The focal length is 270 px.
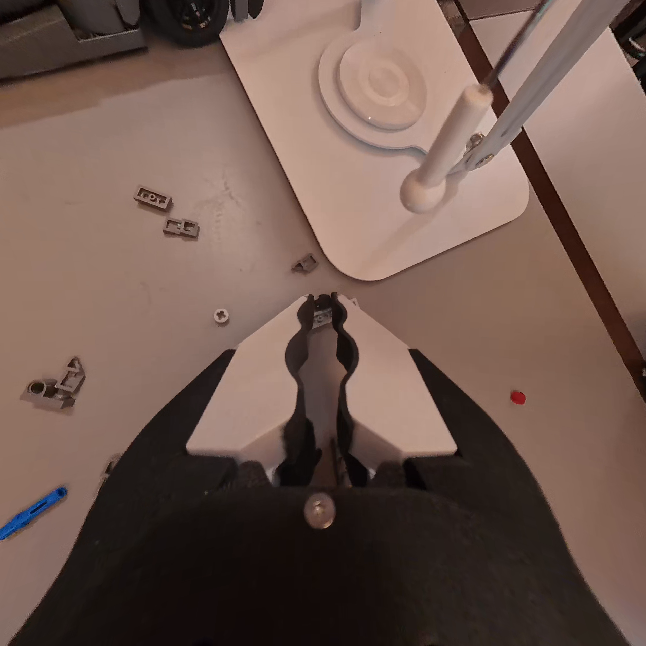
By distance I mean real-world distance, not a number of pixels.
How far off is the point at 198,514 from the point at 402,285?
153mm

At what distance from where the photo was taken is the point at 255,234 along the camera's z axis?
155 millimetres

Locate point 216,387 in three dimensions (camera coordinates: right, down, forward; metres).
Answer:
(-0.031, 0.019, 0.079)

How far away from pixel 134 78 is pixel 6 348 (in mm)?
156

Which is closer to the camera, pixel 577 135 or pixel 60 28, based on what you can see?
pixel 60 28

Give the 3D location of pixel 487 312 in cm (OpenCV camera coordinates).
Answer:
(11.0, -0.7, 18.1)

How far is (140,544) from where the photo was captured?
0.045 m

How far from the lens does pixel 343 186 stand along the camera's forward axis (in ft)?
0.550

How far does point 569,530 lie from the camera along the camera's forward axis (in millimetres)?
171

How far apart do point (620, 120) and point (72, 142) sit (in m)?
0.411

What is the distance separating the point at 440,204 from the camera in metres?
0.181

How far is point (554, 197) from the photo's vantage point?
0.685 feet

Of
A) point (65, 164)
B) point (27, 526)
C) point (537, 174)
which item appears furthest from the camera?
point (537, 174)

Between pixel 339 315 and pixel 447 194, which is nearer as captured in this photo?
pixel 339 315

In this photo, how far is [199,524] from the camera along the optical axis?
4.7 centimetres

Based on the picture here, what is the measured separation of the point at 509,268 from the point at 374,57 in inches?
6.53

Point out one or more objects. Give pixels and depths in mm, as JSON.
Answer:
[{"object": "silver screw", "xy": [319, 511], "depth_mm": 52}]

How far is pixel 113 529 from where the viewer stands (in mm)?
50
